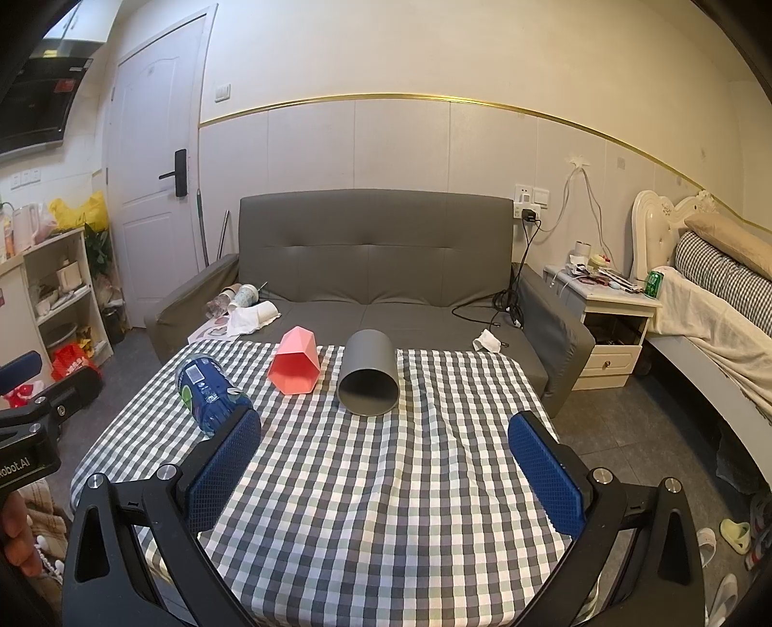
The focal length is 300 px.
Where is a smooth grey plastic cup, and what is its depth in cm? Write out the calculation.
Location: (368, 386)
Edge pixels: (368, 329), (368, 415)
Span in pixels = 415 - 329 = 86 px
Real span ≈ 11.0 cm
Depth = focal length * real span / span in pixels = 300 * 11.0 / 86 = 38.4 cm
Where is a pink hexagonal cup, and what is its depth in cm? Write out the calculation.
Location: (293, 371)
Edge pixels: (275, 353), (319, 372)
Span in pixels = sqrt((319 - 275)^2 + (372 - 353)^2) = 48 px
Real span ≈ 6.0 cm
Depth = focal length * real span / span in pixels = 300 * 6.0 / 48 = 37.5 cm
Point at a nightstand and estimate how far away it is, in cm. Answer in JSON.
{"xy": [607, 369], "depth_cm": 105.8}
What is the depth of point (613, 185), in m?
1.02
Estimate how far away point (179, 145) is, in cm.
104.5
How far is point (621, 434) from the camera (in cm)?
85.3
